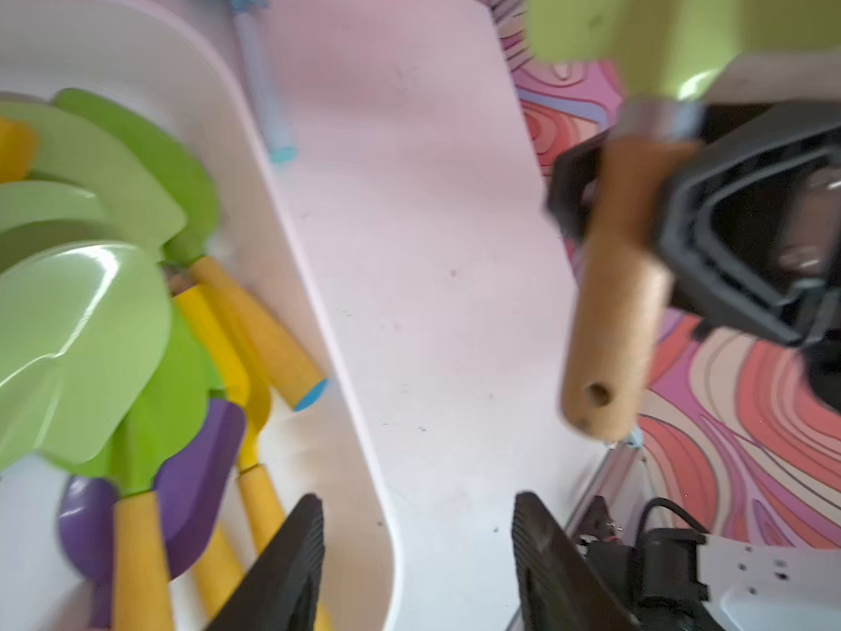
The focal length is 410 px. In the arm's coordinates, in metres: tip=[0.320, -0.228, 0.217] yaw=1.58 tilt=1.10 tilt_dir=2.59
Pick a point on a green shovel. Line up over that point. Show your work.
Green shovel: pixel (616, 307)
Spot straight below the gripper: (168, 489)
Offset right in the image ≈ 0.038 m
Offset up in the image ≈ 0.049 m
Image right, in the arm's axes = (cos(yaw), sin(yaw)) = (cos(1.58), sin(1.58)) = (-0.009, 1.000)
Image up, in the arm's axes = (-sin(yaw), cos(yaw)) = (-1.000, -0.009)
Move = offset right * image right + offset up * image up = 0.038 * (-0.009, 1.000) + 0.049 * (-1.000, -0.009) = (-0.049, 0.038) m
New position = tip + move = (0.320, -0.228) + (-0.049, 0.038) = (0.271, -0.190) m
Distance to move = sqrt((-0.049)^2 + 0.038^2) = 0.062 m
Lined up before the move (within 0.02 m)? 0.062 >= 0.02, so no
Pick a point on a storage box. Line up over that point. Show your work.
Storage box: pixel (375, 496)
Spot straight below the gripper: (168, 489)
Offset right in the image ≈ 0.097 m
Offset up in the image ≈ -0.006 m
Image right, in the arm's axes = (cos(yaw), sin(yaw)) = (cos(1.58), sin(1.58)) = (-0.009, 1.000)
Image up, in the arm's axes = (-sin(yaw), cos(yaw)) = (-1.000, -0.009)
Move = offset right * image right + offset up * image up = 0.097 * (-0.009, 1.000) + (-0.006) * (-1.000, -0.009) = (0.005, 0.097) m
New position = tip + move = (0.320, -0.228) + (0.005, 0.097) = (0.325, -0.131) m
Distance to move = sqrt(0.005^2 + 0.097^2) = 0.097 m
Lined up before the move (within 0.02 m)? 0.097 >= 0.02, so no
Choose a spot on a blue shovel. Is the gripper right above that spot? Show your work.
Blue shovel: pixel (247, 48)
Spot straight below the gripper: (168, 489)
Offset right in the image ≈ -0.004 m
Offset up in the image ≈ 0.291 m
Image right, in the arm's axes = (cos(yaw), sin(yaw)) = (cos(1.58), sin(1.58)) = (-0.009, 1.000)
Image up, in the arm's axes = (-sin(yaw), cos(yaw)) = (-1.000, -0.009)
Move = offset right * image right + offset up * image up = -0.004 * (-0.009, 1.000) + 0.291 * (-1.000, -0.009) = (-0.291, -0.007) m
New position = tip + move = (0.320, -0.228) + (-0.291, -0.007) = (0.029, -0.235) m
Distance to move = sqrt((-0.291)^2 + (-0.007)^2) = 0.291 m
Lined up (within 0.02 m)? 0.291 >= 0.02, so no
